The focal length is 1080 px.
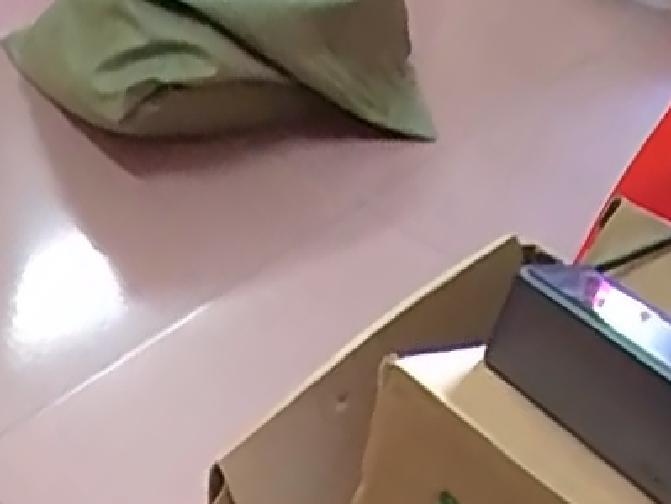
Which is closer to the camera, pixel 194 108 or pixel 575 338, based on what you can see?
pixel 575 338

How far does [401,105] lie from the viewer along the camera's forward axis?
4.556 feet

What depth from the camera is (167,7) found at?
1.152 meters

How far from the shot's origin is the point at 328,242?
4.557 feet

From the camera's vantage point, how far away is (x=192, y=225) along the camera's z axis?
56.66 inches

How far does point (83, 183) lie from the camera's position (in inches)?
57.18

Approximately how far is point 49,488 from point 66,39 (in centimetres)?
85.7

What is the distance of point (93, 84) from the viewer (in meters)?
1.199

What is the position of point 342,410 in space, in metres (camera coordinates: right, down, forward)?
(0.003, 0.078, 0.542)

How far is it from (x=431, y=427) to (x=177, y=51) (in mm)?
803

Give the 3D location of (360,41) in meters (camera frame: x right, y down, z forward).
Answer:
(0.031, -0.261, 1.333)

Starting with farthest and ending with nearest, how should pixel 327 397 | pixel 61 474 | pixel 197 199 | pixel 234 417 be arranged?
pixel 61 474, pixel 234 417, pixel 197 199, pixel 327 397

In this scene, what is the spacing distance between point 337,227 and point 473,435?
962 millimetres

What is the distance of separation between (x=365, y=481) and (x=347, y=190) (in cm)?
89.0

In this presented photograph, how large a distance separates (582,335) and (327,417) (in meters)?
0.152

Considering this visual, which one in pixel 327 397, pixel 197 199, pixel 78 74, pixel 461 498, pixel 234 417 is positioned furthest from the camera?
pixel 234 417

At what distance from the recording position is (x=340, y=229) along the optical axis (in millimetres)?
1375

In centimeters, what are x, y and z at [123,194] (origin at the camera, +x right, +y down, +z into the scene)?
(-28.5, -7.8, 144.0)

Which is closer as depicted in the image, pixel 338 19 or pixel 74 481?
pixel 338 19

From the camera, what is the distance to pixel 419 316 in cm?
66.3

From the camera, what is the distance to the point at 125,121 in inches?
46.80

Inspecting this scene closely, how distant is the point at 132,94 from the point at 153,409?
0.698 m
